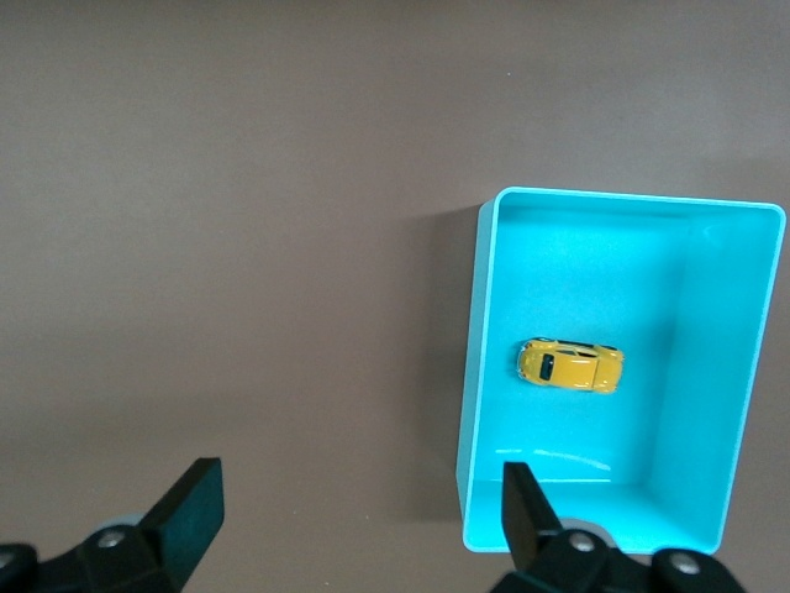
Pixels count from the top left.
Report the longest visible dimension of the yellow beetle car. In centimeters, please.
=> 10.1
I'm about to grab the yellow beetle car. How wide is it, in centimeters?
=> 4.4
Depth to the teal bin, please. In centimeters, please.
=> 48.9
